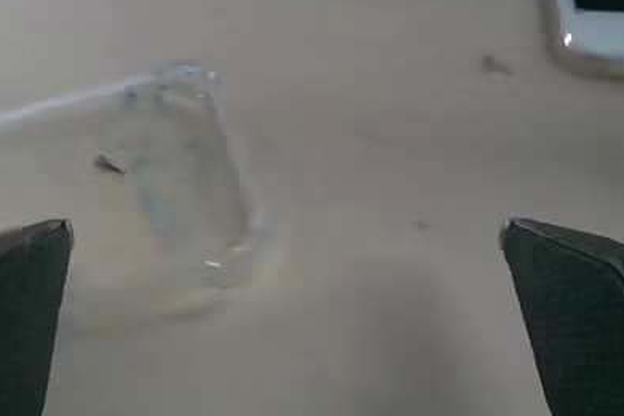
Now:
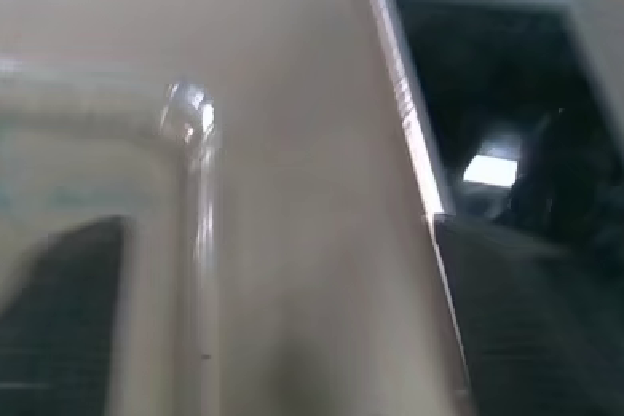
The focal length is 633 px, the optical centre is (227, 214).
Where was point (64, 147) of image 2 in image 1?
out of view
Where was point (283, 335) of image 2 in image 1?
[429, 7]
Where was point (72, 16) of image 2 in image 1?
out of view
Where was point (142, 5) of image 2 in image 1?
out of view
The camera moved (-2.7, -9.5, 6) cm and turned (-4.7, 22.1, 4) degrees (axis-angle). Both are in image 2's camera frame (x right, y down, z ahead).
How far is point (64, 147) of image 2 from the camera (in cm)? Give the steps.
Same point in image 1: out of view, so can't triangulate
Depth by eye ≈ 12.3 cm
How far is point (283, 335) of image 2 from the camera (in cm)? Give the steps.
Same point in image 1: (429, 7)
Lens distortion: small
With the camera's turn undone = (429, 7) rotated by (4.7, -22.1, -4) degrees = (164, -48)
Parallax in y = -48 - 335 = -383 px
Pixels from centre = -48 - 214 = -262 px
Depth = (focal length · move down - pixels from centre · move ahead) / parallax = (633 · (-9.5) - (-262) · 6) / (-383) = (-6013.5 - (-1572)) / (-383) = -4441.5 / (-383) = 11.6 cm
